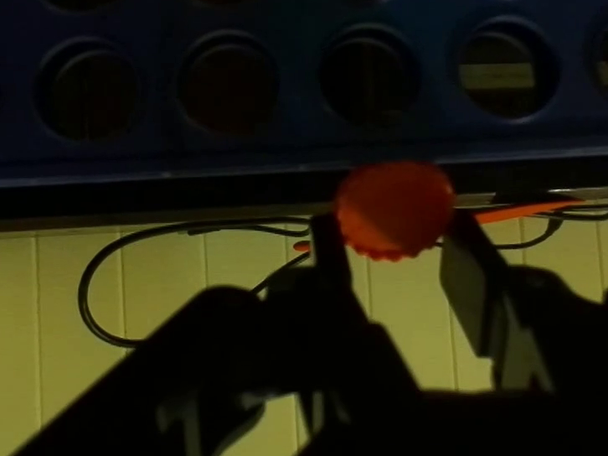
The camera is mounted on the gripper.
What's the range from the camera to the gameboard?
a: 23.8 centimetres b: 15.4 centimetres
b: 15.4 centimetres
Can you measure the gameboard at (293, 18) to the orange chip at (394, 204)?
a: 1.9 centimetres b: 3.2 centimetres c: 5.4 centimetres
c: 5.4 centimetres
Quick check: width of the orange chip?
3.1 centimetres
